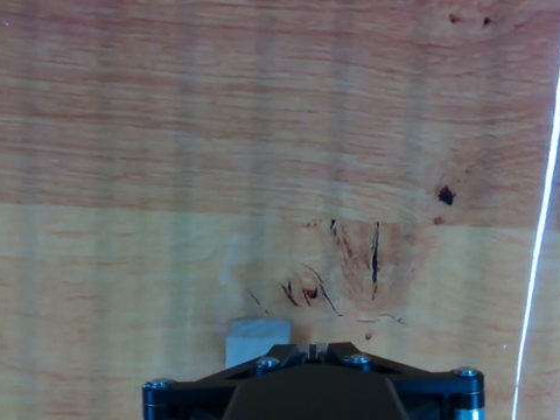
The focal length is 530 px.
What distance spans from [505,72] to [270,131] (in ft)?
0.42

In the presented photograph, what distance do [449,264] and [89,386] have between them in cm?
20.7

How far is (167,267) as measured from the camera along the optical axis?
288 millimetres

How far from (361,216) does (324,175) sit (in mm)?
29

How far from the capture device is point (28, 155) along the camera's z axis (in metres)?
0.28

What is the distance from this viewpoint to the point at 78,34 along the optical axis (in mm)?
278

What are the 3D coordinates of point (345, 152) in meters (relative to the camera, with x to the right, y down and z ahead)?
(0.035, -0.031, 0.277)

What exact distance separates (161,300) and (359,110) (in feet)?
0.48

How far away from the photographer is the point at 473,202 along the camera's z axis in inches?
10.89

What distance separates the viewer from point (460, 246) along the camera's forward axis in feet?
0.92

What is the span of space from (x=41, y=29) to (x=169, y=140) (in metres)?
0.08

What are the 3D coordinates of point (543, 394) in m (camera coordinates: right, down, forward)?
(0.147, 0.103, 0.285)

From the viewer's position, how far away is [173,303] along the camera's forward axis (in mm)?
289

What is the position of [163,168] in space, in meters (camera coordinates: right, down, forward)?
(-0.061, -0.022, 0.283)

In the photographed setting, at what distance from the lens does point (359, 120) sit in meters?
0.28

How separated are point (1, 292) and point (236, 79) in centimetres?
16.8

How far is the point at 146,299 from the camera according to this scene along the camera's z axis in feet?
0.95

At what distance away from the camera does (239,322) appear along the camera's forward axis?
0.29m
